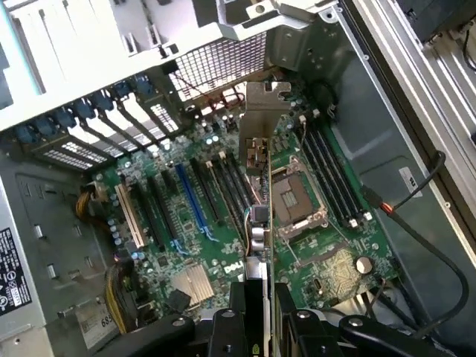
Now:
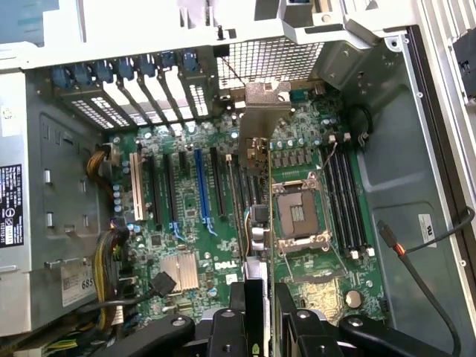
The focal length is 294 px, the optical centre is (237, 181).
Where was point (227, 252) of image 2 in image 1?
[232, 254]
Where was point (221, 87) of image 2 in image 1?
[183, 99]
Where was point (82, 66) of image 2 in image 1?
[43, 118]
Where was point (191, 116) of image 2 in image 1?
[163, 134]
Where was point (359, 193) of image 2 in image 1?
[343, 163]
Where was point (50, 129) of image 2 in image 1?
[29, 185]
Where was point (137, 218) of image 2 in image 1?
[138, 245]
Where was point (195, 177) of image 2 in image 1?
[183, 191]
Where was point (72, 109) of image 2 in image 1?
[46, 161]
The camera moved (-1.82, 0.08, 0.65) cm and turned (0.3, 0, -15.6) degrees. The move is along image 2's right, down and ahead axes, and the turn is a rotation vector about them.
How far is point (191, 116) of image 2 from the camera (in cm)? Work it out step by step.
In image 1: (163, 134)
Lens distortion: small
Without the rotation = (163, 134) rotated by (-0.3, 0, 15.6) degrees = (178, 117)
Disparity in x = 178 - 191 = -13 px
Pixels from centre = 178 - 237 = -59 px
Depth = (focal length · move right - pixels from centre · move ahead) / disparity = (294 · (-1.82) - (-59) · 0.65) / (-13) = (-535.08 - (-38.35)) / (-13) = -496.73 / (-13) = 38.2 cm
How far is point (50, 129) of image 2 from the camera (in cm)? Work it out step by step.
In image 1: (29, 185)
Lens distortion: small
Without the rotation = (29, 185) rotated by (-0.3, 0, 15.6) degrees = (35, 130)
Disparity in x = 35 - 50 = -15 px
Pixels from centre = 35 - 237 = -202 px
Depth = (focal length · move right - pixels from centre · move ahead) / disparity = (294 · (-1.82) - (-202) · 0.65) / (-15) = (-535.08 - (-131.3)) / (-15) = -403.78 / (-15) = 26.9 cm
